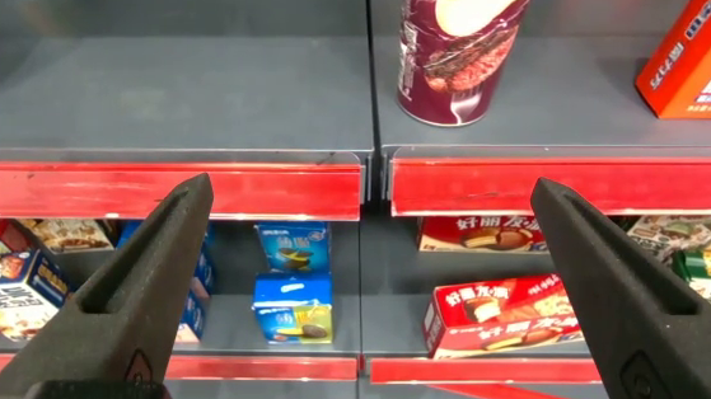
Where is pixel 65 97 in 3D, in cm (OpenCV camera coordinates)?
(-22.0, -7.8, 31.0)

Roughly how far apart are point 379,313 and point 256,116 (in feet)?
1.124

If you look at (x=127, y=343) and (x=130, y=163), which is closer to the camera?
(x=127, y=343)

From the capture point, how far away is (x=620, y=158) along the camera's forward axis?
0.265 meters

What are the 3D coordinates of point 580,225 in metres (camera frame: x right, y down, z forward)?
(0.054, 0.006, 0.101)

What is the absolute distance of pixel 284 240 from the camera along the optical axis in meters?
0.539

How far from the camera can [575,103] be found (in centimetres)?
29.8

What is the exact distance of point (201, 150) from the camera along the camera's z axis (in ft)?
0.938

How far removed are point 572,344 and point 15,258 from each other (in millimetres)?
689

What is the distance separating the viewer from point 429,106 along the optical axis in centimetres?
29.0

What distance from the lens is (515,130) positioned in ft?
0.941

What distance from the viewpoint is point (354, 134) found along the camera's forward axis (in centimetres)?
30.5

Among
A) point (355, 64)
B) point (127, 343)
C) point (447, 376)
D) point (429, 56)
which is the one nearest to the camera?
point (127, 343)

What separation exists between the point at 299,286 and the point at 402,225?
238mm

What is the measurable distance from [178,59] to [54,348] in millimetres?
329

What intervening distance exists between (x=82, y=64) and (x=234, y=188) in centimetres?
17.9

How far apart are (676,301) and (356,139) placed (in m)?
0.236

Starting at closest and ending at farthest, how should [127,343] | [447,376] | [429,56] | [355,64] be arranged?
1. [127,343]
2. [429,56]
3. [355,64]
4. [447,376]

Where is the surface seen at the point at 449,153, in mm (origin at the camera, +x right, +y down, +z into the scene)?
(65, -32, 289)

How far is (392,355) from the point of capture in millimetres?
525

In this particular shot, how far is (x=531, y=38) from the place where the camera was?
0.350m

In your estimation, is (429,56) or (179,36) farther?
(179,36)

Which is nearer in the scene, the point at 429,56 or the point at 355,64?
the point at 429,56
